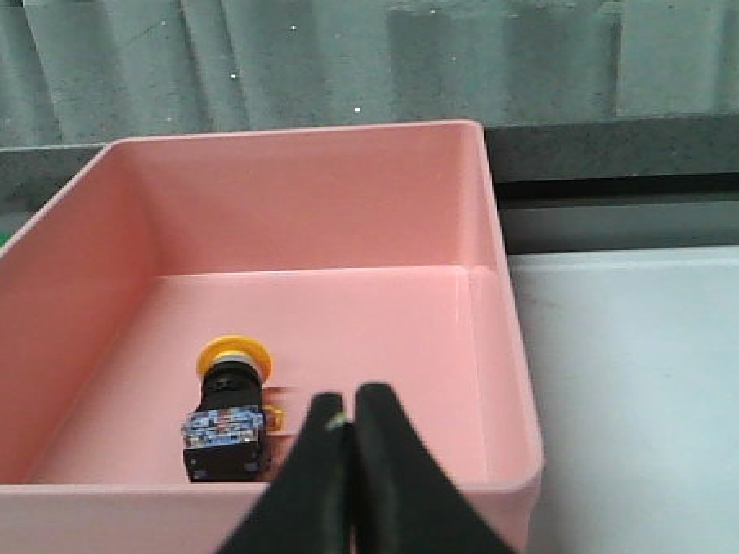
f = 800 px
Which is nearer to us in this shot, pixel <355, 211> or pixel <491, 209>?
pixel <491, 209>
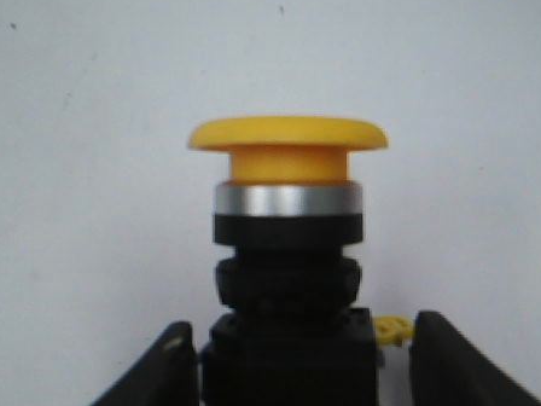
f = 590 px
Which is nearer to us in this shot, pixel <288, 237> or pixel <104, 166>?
pixel <288, 237>
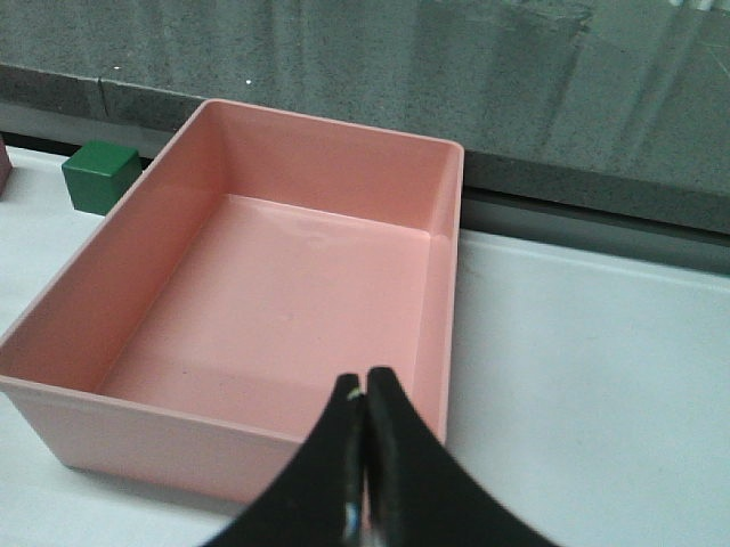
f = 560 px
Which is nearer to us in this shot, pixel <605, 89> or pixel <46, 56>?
pixel <46, 56>
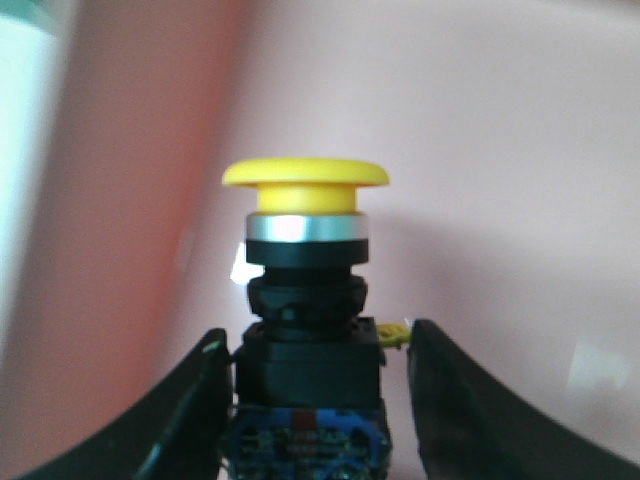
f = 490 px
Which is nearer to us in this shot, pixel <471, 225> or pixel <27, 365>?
pixel <27, 365>
